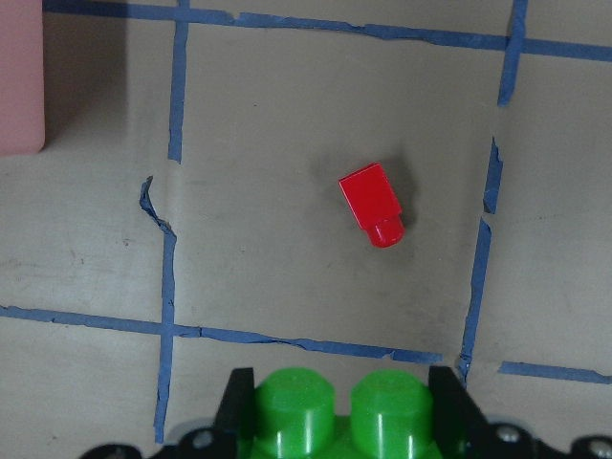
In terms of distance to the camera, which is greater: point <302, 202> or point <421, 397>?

Point <302, 202> is the more distant one.

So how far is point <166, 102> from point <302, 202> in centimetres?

About 12.4 centimeters.

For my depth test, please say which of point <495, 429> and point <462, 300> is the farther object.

Point <462, 300> lies farther out.

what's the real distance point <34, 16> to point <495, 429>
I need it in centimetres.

It's about 36.9 centimeters.

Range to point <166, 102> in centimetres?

32.9 centimeters from the camera.

